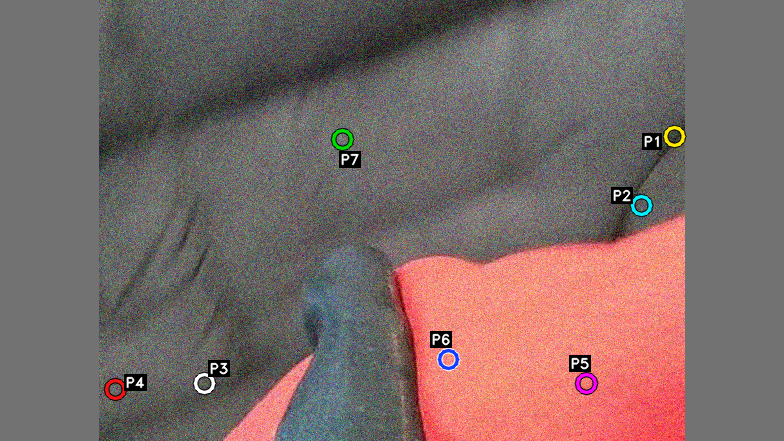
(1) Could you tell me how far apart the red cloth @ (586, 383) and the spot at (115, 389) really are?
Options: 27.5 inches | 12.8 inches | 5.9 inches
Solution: 27.5 inches
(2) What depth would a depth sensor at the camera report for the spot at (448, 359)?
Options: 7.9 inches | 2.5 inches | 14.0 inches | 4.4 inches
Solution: 2.5 inches
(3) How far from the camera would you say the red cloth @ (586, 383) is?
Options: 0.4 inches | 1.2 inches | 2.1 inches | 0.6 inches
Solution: 2.1 inches
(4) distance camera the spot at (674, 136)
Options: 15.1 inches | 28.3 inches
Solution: 28.3 inches
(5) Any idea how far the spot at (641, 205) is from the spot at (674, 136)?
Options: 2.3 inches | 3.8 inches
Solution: 3.8 inches
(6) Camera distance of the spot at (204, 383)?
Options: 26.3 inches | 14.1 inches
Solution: 26.3 inches
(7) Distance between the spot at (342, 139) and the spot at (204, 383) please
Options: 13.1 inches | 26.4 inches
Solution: 13.1 inches
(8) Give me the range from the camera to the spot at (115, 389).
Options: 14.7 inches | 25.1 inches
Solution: 25.1 inches
